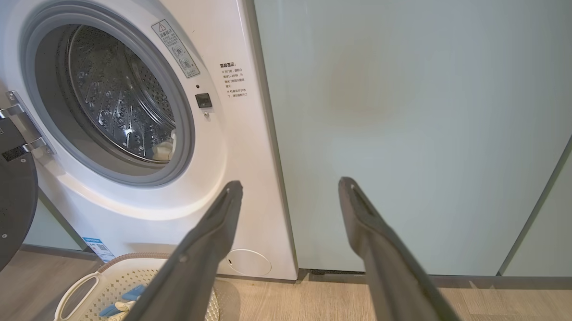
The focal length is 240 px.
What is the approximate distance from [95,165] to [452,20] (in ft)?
2.16

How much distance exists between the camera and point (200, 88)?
35.8cm

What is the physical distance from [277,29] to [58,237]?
33.11 inches

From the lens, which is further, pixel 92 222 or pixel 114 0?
pixel 92 222

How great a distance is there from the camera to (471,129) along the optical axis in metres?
0.31

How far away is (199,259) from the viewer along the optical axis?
2.76 inches

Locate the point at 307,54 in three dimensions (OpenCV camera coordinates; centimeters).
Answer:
(2.8, -13.4, 29.3)

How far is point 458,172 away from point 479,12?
0.22 m

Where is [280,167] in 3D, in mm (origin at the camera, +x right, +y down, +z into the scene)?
(-8, 13, 408)

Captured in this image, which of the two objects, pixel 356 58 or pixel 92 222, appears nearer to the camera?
pixel 356 58

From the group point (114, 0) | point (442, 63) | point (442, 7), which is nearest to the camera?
point (442, 7)

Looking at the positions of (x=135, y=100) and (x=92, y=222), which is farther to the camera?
(x=92, y=222)

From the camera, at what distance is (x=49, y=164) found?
50.5cm

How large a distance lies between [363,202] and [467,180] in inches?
14.35

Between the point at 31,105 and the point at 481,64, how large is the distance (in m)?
0.74

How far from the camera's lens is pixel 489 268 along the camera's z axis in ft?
1.48

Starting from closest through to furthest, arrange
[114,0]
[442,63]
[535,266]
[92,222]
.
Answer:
1. [442,63]
2. [114,0]
3. [535,266]
4. [92,222]

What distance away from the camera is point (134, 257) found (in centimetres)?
55.6

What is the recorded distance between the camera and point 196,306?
6.3 centimetres

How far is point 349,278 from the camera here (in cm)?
58.7

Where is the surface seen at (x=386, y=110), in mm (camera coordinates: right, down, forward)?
(136, -69, 315)

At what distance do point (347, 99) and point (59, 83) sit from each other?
0.54 meters

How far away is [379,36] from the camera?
0.27 meters
